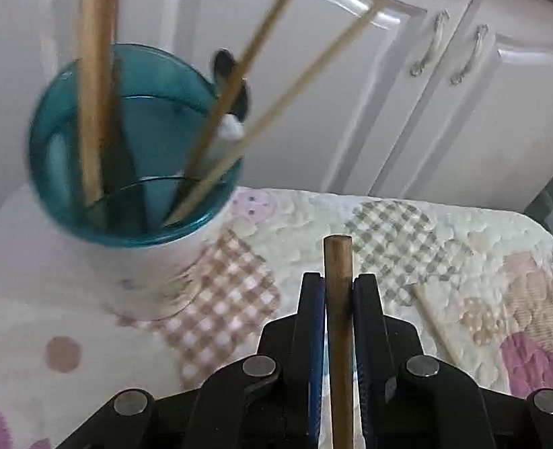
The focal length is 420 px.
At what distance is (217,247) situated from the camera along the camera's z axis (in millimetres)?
327

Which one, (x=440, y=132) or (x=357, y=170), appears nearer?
(x=440, y=132)

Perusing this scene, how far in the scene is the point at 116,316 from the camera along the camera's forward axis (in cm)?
27.4

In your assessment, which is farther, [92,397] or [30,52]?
[30,52]

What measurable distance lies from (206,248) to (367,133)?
0.47m

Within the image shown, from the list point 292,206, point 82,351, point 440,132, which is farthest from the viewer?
point 440,132

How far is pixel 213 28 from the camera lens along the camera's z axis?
1.522ft

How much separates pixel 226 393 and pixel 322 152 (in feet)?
2.00

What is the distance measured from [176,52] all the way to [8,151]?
34.5 centimetres

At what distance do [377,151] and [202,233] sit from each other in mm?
522

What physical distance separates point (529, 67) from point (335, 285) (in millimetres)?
632

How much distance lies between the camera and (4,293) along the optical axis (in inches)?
10.23

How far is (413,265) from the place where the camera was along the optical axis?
35.3 centimetres

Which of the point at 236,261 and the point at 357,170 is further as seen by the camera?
the point at 357,170

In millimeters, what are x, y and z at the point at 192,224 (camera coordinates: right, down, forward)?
(-41, 1, 197)

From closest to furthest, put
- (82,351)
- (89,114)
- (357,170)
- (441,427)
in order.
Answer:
(441,427)
(89,114)
(82,351)
(357,170)

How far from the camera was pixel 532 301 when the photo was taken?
0.35 m

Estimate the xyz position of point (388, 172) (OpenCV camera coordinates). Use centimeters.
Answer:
(19.9, -9.3, 71.7)

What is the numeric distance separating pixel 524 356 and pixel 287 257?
0.23 m

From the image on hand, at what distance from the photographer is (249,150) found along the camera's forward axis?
2.102 ft

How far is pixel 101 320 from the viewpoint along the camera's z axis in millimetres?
269

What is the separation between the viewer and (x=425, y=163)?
2.326 ft

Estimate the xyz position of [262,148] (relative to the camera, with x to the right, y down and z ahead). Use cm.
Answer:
(-2.2, -11.7, 63.7)
